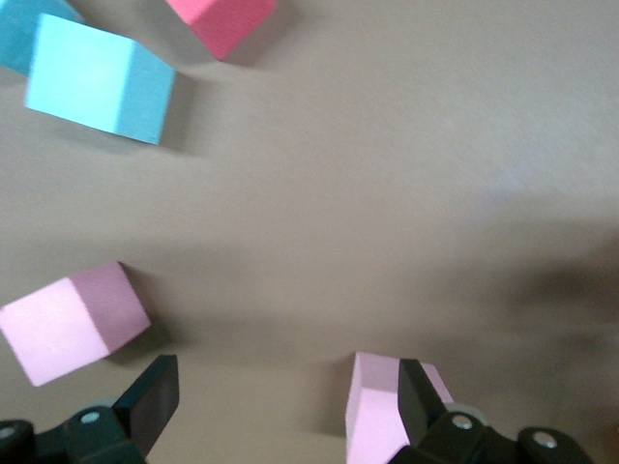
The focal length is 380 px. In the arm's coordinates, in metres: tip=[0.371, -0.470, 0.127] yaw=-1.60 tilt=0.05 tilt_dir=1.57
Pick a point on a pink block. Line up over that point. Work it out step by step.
Pink block: pixel (378, 416)
Spot straight below the gripper: (308, 299)
Error right in the image ≈ 0.048 m
Error up in the image ≈ -0.064 m
Image right, in the arm's axes = (cos(yaw), sin(yaw)) = (cos(-1.60), sin(-1.60)) = (-0.029, -1.000)
Image up, in the arm's axes = (-sin(yaw), cos(yaw)) = (1.000, -0.029)
Move = error right * image right + error up * image up = 0.048 * (-0.029, -1.000) + (-0.064) * (1.000, -0.029) = (-0.065, -0.046) m
Target = tip + move = (0.371, -0.470) + (-0.065, -0.046) = (0.306, -0.516) m
Distance to move = sqrt((-0.065)^2 + (-0.046)^2) = 0.080 m
Lined up already (within 0.02 m)? 0.080 >= 0.02, so no
